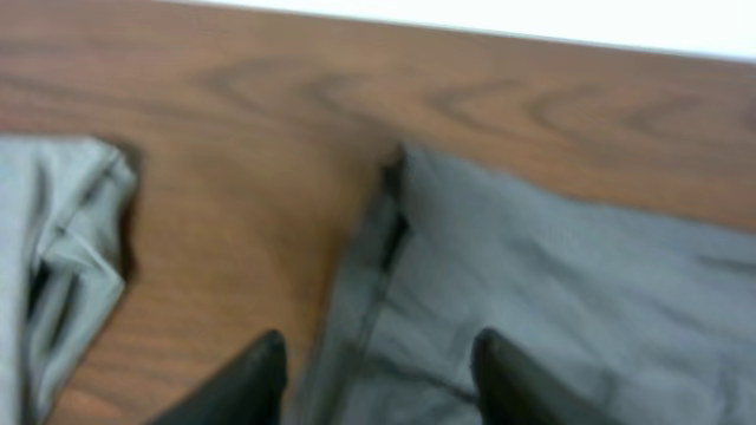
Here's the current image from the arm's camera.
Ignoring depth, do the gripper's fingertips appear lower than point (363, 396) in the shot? No.
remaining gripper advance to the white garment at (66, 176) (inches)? 5.7 inches.
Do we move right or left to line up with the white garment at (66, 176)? Left.
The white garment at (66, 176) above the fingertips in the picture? Yes.
